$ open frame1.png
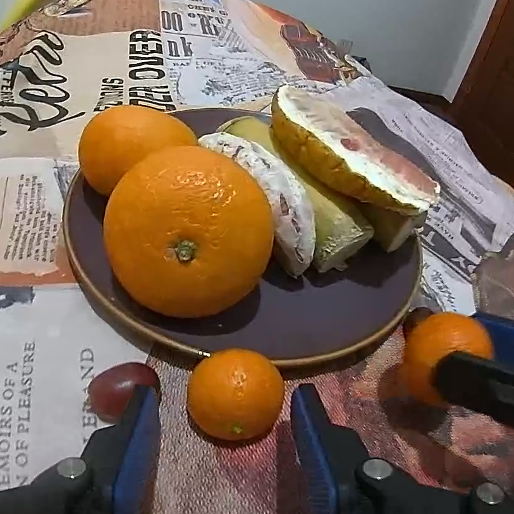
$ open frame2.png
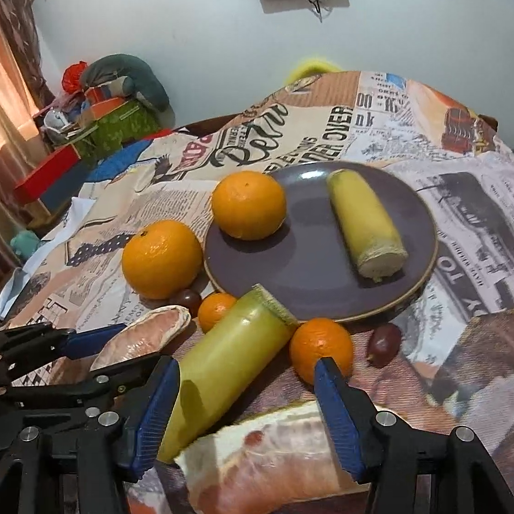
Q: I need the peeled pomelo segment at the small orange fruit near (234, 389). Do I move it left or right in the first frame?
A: left
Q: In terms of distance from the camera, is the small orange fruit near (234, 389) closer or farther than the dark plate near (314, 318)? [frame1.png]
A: closer
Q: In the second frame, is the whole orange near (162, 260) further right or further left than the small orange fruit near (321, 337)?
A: left
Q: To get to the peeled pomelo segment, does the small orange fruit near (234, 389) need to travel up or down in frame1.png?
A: up
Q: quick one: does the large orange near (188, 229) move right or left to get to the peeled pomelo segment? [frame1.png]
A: right
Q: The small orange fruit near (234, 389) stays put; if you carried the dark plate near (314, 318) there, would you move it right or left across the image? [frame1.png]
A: left
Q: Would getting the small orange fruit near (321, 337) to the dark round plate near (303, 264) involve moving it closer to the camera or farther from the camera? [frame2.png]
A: farther
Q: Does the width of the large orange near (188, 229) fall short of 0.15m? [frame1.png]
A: Yes
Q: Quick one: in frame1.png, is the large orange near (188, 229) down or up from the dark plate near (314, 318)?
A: up
